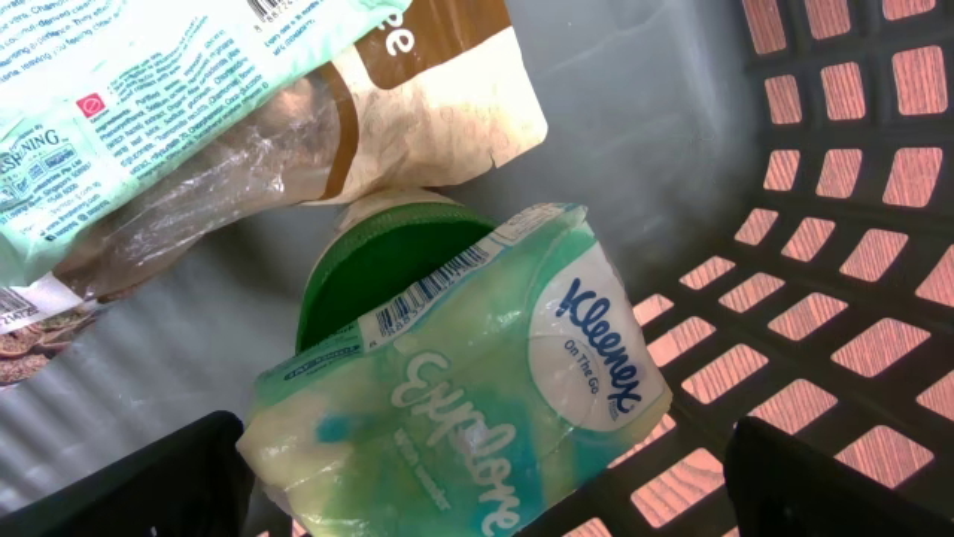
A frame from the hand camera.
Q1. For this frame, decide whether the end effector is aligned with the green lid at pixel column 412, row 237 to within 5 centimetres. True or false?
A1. true

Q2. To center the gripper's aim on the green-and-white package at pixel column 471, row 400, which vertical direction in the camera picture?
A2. up

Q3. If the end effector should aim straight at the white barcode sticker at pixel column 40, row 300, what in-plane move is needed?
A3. left 12.3 centimetres, up 0.5 centimetres

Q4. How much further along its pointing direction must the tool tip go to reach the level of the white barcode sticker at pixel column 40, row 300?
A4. ~4.7 centimetres

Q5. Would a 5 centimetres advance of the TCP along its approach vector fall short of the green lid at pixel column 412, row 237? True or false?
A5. false

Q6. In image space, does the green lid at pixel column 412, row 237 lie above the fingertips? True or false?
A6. true

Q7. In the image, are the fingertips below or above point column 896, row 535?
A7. above

